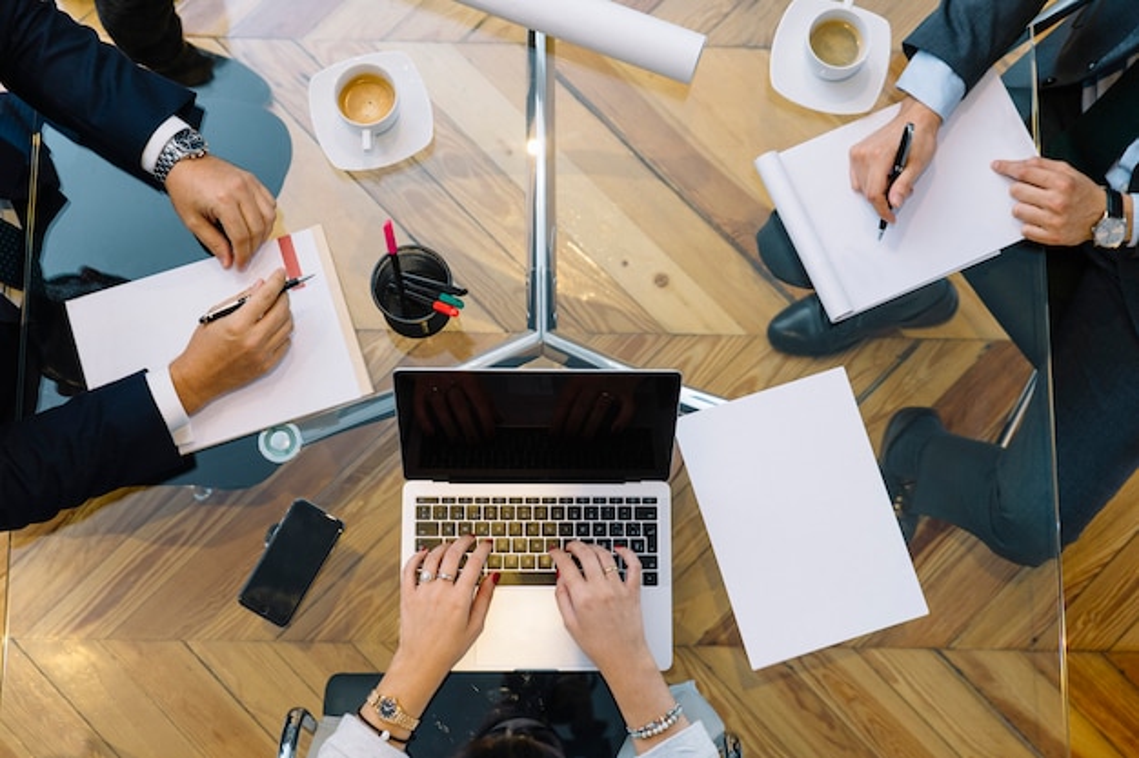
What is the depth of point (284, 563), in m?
1.171
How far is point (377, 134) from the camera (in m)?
1.232
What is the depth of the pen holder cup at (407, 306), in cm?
118.5
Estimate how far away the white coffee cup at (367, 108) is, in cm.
122.0
